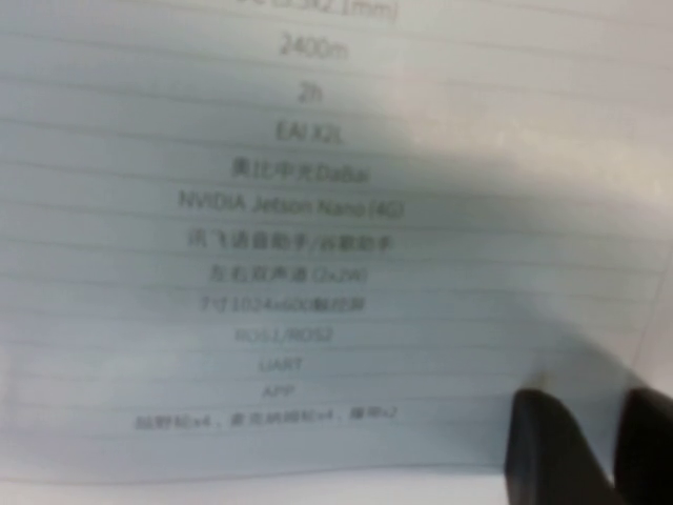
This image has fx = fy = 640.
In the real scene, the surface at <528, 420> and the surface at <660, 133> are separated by 5.4 centimeters, point to point.
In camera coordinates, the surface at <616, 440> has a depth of 11.7 centimeters.
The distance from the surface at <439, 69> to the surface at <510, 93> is 1.3 centimeters.
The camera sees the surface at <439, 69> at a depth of 10.1 centimeters.
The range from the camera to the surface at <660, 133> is 11.0 centimeters.
